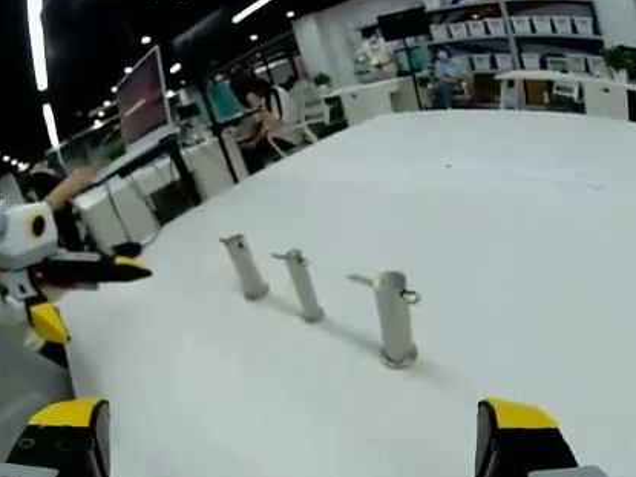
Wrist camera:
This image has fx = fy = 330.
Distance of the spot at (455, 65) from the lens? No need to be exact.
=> Roughly 3.66 metres.
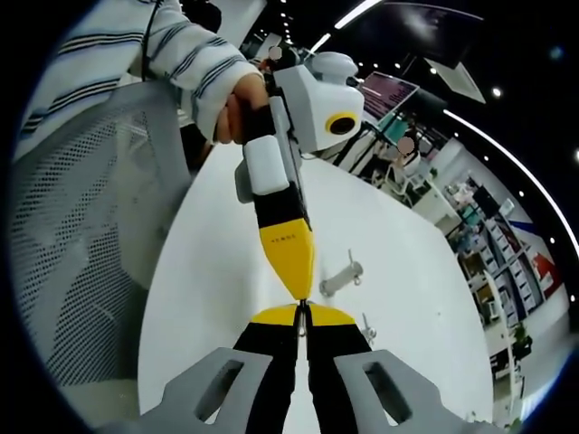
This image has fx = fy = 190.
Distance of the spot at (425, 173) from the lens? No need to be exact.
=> Roughly 2.80 metres.
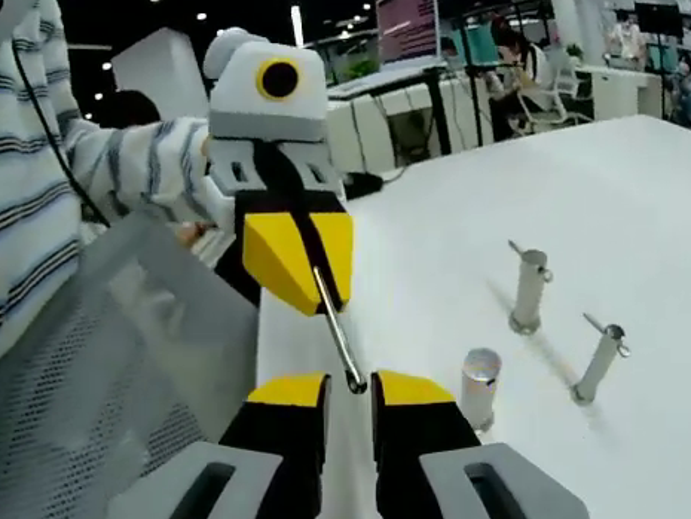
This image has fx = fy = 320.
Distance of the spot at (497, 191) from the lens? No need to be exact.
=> Roughly 0.41 metres.
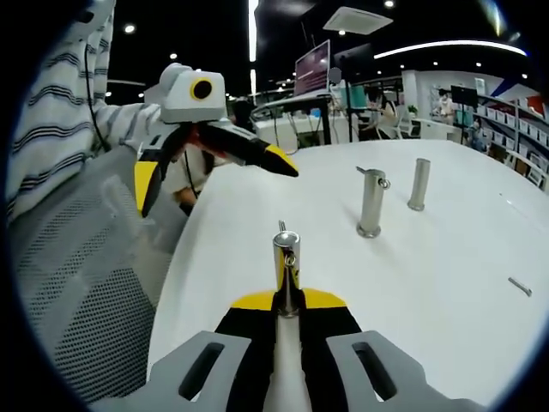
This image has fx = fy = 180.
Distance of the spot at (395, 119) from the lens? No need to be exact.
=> Roughly 1.68 metres.
